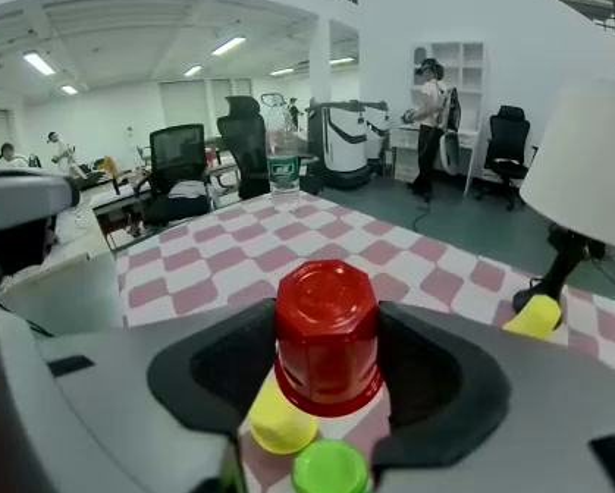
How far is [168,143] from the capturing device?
1.575m

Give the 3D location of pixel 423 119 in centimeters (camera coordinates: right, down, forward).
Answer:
(121.2, -128.4, 186.8)

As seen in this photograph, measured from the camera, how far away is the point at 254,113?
1.543 m

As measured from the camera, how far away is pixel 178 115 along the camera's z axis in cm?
475.6

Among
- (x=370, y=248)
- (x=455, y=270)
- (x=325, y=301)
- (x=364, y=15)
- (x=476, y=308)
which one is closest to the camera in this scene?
(x=325, y=301)

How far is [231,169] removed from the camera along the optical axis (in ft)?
7.765

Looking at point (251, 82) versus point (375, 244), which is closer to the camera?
point (375, 244)

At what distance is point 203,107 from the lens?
5.017 meters

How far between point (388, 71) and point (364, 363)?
3750 mm

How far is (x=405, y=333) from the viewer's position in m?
0.071

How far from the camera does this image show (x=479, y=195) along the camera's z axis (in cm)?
219.3

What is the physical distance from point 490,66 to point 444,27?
0.825 meters

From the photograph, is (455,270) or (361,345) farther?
(455,270)

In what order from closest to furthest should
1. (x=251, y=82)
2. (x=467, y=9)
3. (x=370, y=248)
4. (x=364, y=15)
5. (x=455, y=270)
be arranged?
(x=455, y=270), (x=370, y=248), (x=467, y=9), (x=364, y=15), (x=251, y=82)

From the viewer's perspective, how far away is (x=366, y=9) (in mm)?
2159

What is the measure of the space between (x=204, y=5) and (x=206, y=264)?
3.194 metres

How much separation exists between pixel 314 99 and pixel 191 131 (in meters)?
1.725

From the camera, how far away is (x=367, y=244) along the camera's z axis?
50.2cm

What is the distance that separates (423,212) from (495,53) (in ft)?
7.259

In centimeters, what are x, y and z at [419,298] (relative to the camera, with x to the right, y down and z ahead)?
(18.7, 9.5, 35.9)

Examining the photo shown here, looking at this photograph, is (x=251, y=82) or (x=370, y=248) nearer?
(x=370, y=248)

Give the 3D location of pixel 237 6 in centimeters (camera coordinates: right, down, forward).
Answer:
(-109.9, -322.2, 191.8)

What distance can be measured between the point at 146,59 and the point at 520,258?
269.37 inches
